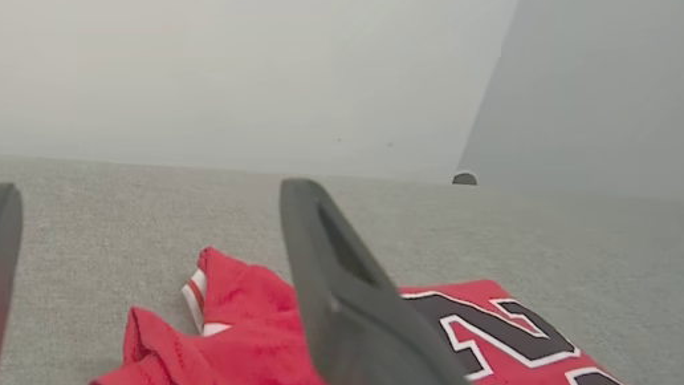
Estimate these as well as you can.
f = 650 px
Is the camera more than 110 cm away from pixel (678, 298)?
no

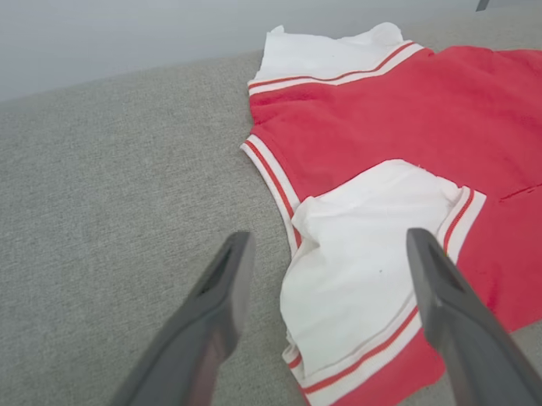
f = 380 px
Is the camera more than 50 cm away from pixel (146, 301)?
no

